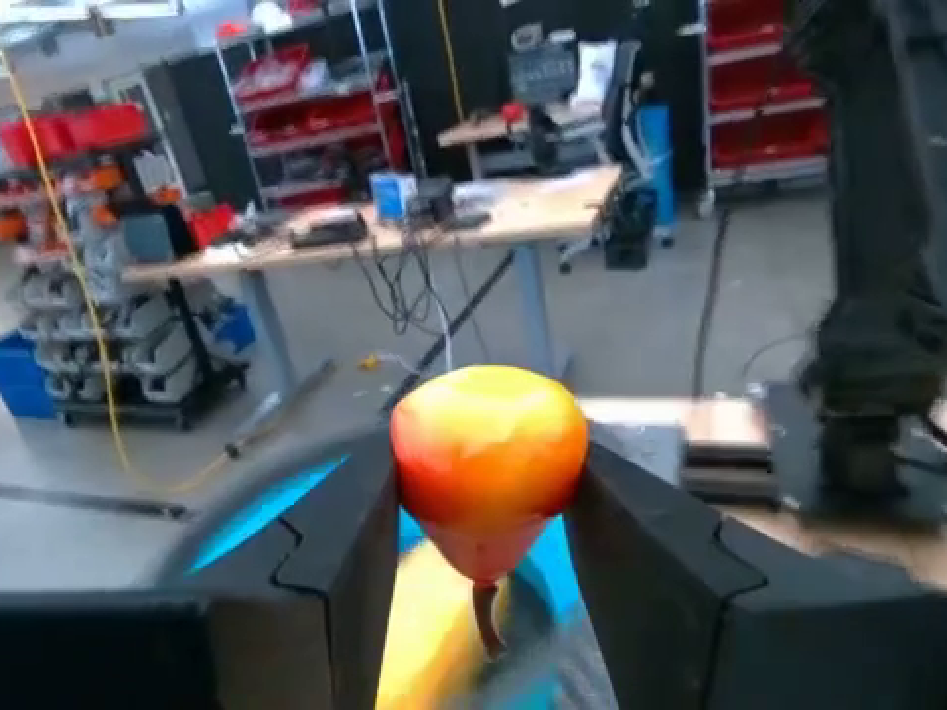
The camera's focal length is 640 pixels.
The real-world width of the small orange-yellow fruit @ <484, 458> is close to 30 millimetres.
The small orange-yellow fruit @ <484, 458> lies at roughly 89 millimetres from the camera.
